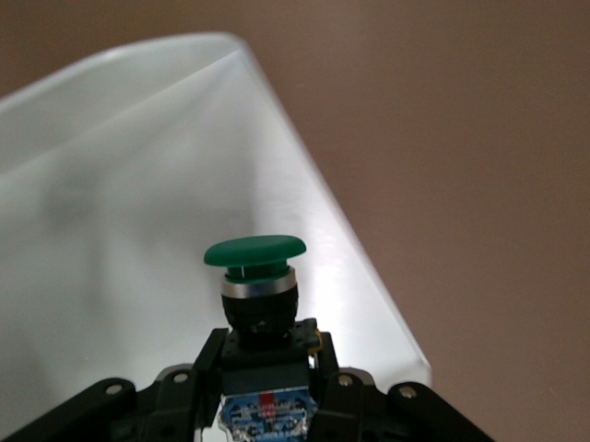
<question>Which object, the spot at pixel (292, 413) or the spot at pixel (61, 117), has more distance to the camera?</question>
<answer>spot at pixel (61, 117)</answer>
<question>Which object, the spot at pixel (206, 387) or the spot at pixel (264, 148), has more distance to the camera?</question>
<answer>spot at pixel (264, 148)</answer>
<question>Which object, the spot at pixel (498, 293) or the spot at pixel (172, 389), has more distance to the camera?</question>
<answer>spot at pixel (498, 293)</answer>
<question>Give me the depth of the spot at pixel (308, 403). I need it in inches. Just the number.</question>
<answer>5.1</answer>
